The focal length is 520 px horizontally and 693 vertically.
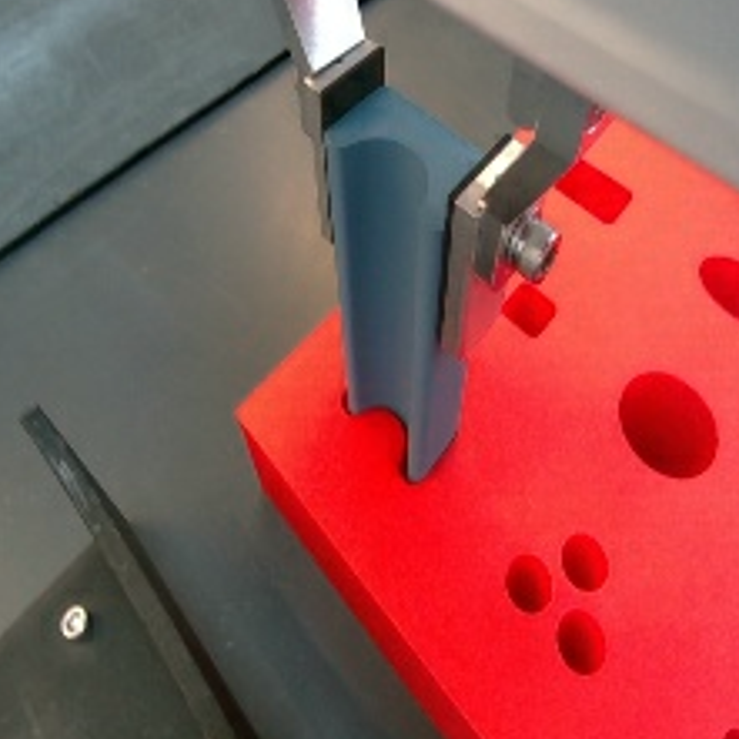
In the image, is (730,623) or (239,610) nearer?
(730,623)

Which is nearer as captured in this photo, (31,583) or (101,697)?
(101,697)

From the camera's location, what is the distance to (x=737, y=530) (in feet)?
0.560

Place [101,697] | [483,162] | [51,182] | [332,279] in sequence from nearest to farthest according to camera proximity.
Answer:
[483,162]
[101,697]
[332,279]
[51,182]

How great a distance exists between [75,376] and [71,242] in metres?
0.080

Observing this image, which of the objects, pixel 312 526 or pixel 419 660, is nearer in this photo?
pixel 419 660

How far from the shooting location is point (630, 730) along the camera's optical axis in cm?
14.6

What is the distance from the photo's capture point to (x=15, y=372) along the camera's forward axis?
273 millimetres

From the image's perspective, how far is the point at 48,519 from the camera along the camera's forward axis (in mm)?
235

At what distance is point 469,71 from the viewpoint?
38.2 centimetres

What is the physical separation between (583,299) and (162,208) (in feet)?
0.819

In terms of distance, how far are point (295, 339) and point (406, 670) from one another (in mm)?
141

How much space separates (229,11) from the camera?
37.3cm

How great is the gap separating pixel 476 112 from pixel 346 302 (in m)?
0.240

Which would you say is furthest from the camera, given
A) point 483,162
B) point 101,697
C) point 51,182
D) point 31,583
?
point 51,182

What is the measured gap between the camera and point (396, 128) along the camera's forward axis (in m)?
0.132

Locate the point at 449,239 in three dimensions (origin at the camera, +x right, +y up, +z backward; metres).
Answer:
(0.018, 0.022, -0.119)

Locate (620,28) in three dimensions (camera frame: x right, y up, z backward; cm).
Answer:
(3.1, 3.2, -6.4)

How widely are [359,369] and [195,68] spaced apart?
0.262m

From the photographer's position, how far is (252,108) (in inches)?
14.53

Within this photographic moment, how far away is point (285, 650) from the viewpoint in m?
0.207

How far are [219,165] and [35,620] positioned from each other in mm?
224

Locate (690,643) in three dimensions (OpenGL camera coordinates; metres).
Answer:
(0.098, -0.063, -0.155)
